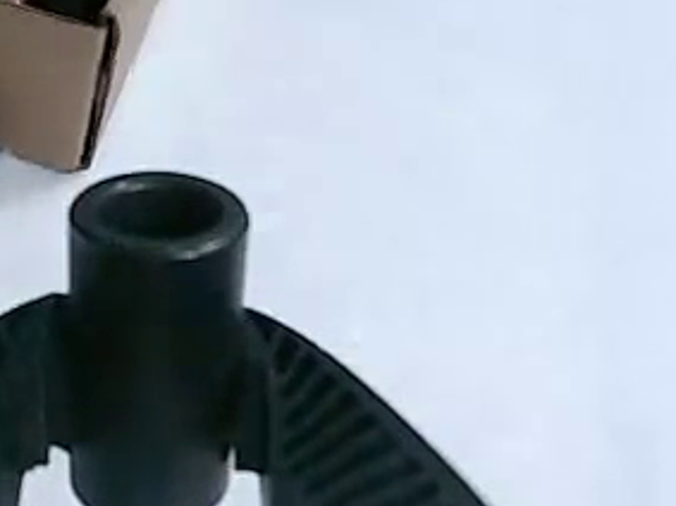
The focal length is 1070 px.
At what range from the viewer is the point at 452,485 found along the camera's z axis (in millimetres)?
104

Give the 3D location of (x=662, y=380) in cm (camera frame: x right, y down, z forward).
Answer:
(7.9, 3.1, 28.4)

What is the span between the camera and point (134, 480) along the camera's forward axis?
0.426 feet

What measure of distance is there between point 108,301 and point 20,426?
1.6cm

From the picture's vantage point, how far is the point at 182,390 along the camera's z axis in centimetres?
12.4

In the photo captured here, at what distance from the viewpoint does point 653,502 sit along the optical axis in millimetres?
261

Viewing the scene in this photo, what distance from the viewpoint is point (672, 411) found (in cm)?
27.9

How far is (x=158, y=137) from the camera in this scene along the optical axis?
28.9 cm

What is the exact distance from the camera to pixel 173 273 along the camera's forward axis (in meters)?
0.115

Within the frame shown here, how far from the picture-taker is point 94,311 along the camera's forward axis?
0.119 metres

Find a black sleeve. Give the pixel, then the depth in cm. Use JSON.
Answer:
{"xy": [156, 342], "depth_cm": 11.9}

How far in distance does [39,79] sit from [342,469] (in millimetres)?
201

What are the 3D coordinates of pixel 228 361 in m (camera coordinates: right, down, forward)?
(-0.013, 0.013, 0.126)

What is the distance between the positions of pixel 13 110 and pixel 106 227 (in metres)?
0.180
